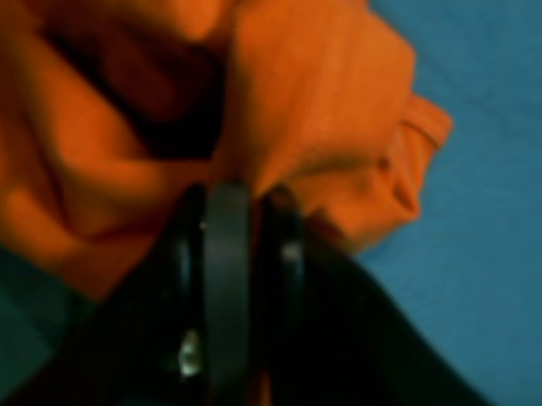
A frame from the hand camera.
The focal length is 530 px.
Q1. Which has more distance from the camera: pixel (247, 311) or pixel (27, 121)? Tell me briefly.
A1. pixel (27, 121)

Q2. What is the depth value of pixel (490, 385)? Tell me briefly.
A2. Depth: 16.0 cm.

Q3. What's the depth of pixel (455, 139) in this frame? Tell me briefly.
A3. About 16.9 cm from the camera.

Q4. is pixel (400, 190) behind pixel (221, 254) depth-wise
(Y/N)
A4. Y.

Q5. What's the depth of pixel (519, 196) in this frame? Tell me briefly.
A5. Its depth is about 16.6 cm.

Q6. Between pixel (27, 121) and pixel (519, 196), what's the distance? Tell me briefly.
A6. approx 14.6 cm

